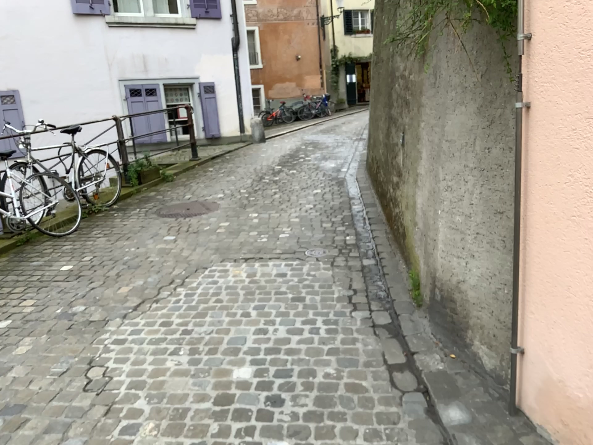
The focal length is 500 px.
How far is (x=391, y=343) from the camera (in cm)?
264

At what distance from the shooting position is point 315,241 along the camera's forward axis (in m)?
4.36

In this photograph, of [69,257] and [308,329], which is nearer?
[308,329]

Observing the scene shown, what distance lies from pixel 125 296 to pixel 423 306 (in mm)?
2003

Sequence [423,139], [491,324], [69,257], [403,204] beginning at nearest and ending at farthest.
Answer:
[491,324] → [423,139] → [403,204] → [69,257]

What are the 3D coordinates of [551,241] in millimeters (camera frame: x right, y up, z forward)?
(877, -62, 1678)

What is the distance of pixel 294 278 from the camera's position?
3.59 meters

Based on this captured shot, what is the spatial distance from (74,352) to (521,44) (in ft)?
8.54

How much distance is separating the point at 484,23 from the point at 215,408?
2008 millimetres

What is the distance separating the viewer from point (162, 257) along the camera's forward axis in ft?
13.7

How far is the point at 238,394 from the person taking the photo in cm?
229

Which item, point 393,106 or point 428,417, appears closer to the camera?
point 428,417

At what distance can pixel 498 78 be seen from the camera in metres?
2.02

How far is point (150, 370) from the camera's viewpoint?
252 cm

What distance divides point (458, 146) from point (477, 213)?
333 millimetres

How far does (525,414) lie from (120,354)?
6.52ft

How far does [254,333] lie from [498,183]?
1542 mm

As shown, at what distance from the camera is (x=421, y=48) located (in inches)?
79.1

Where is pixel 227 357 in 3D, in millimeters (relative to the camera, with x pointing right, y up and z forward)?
(-338, -704, 2611)

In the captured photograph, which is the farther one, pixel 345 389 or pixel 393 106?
pixel 393 106

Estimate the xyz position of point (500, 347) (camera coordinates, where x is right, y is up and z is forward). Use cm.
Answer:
(88, -52, 209)

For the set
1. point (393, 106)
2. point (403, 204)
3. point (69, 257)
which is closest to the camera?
point (403, 204)

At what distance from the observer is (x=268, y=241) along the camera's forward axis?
443cm
